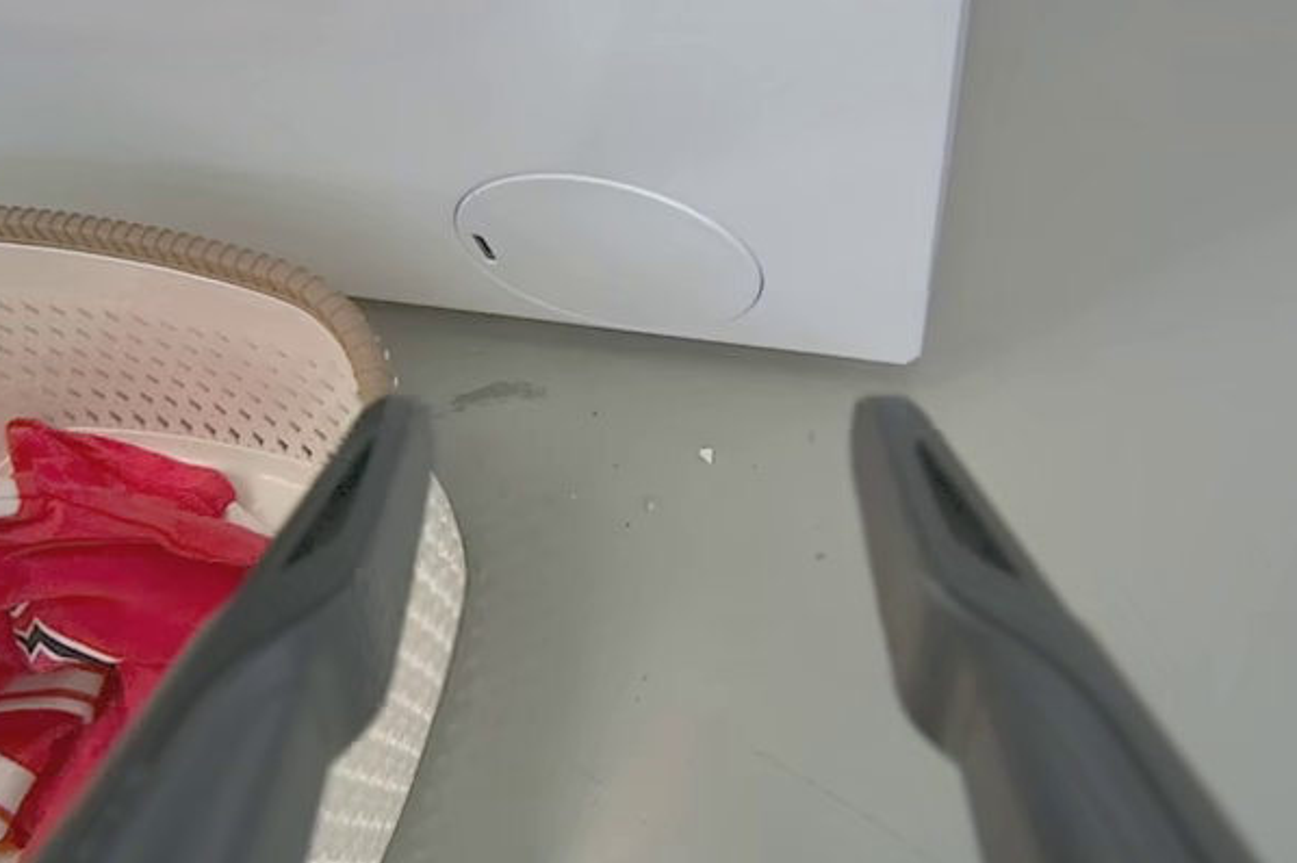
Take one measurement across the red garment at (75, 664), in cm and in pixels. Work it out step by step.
True span: about 16.6 cm
Edges: (15, 847), (146, 452)
Span in the image = sqrt((146 - 15)^2 + (847 - 452)^2) = 416 px
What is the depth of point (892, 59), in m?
0.265
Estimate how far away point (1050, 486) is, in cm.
41.1
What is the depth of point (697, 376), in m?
0.461
